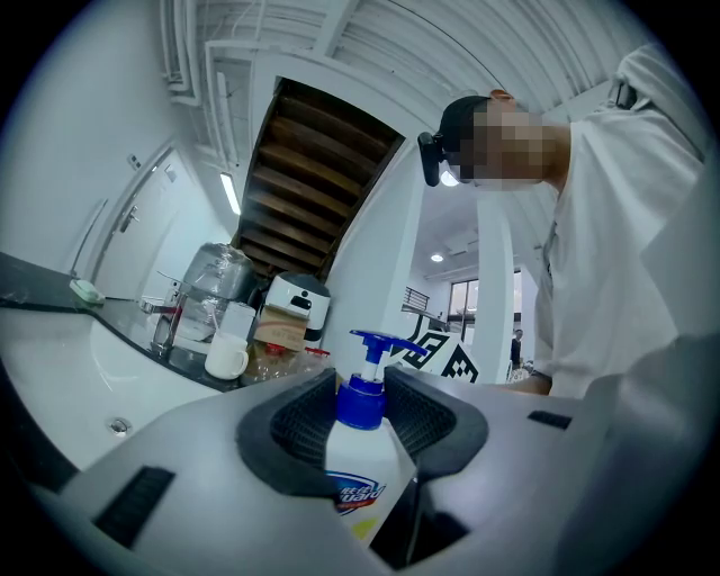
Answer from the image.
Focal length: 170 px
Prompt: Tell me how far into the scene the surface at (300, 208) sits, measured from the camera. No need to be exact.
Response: Approx. 1.9 m.

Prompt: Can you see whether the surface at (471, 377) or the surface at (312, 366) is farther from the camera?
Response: The surface at (312, 366).

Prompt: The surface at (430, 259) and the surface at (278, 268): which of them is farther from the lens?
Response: The surface at (430, 259).

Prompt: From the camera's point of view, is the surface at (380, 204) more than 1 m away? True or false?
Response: True.

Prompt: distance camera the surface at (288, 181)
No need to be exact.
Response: Approx. 1.6 m.

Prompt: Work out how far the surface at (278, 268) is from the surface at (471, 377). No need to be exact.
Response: Approx. 2.6 m.

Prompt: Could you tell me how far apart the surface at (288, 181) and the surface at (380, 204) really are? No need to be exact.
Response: Approx. 1.0 m.

